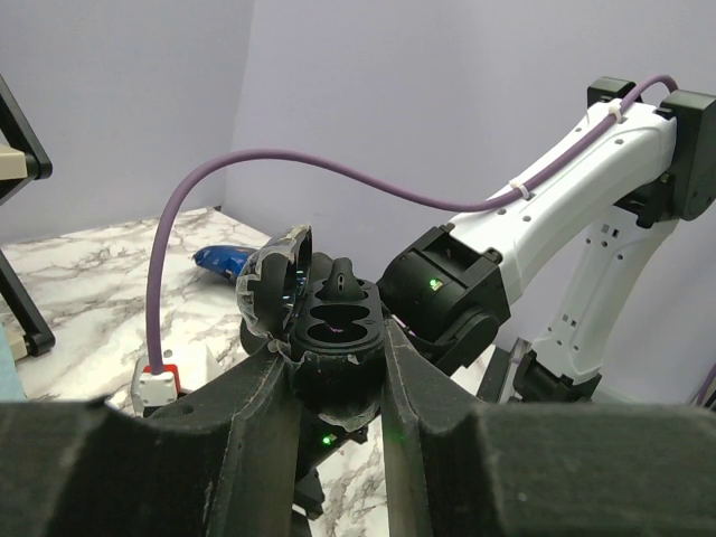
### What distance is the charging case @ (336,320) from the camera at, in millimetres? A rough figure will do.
128 millimetres.

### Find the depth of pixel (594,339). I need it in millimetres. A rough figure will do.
460 millimetres.

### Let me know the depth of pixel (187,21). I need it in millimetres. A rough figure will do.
779 millimetres.

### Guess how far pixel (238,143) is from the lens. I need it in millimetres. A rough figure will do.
1003 millimetres.

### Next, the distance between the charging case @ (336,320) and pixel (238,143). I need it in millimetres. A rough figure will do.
968 millimetres.

